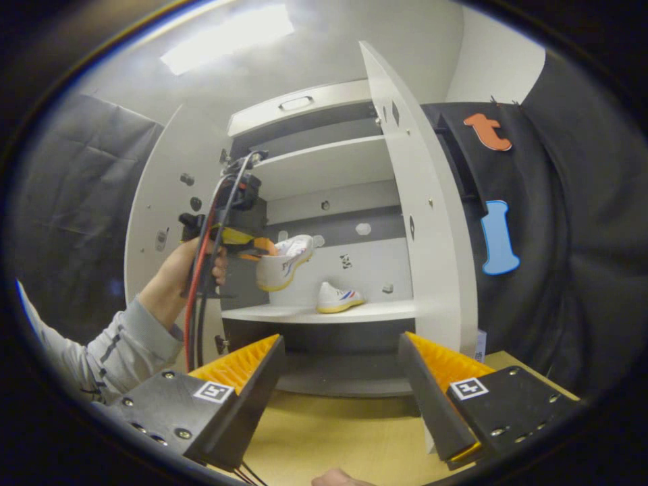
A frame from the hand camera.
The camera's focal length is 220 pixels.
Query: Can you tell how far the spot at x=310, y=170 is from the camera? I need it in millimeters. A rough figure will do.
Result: 632 millimeters
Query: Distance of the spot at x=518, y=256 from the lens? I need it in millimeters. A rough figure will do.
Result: 563 millimeters
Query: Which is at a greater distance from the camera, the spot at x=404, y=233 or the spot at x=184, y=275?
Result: the spot at x=404, y=233
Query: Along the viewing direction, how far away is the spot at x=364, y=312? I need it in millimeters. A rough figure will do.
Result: 413 millimeters
